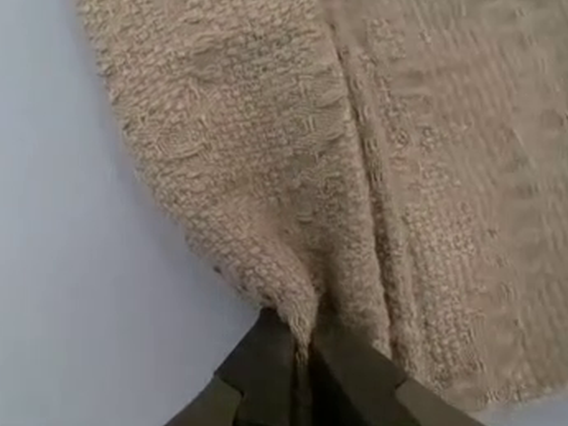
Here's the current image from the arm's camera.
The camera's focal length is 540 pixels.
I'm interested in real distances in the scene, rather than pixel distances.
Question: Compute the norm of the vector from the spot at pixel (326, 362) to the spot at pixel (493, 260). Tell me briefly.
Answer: I get 52mm.

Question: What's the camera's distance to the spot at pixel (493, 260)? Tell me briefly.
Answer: About 115mm.

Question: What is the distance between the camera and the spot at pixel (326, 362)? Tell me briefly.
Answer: Its depth is about 81mm.

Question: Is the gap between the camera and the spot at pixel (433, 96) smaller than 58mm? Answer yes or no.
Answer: No

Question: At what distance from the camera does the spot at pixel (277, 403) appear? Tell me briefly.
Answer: 66mm from the camera.

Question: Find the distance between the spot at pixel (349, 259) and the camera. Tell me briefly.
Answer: 110mm from the camera.

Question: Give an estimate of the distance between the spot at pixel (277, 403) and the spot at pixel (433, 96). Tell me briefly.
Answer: 79mm or so.

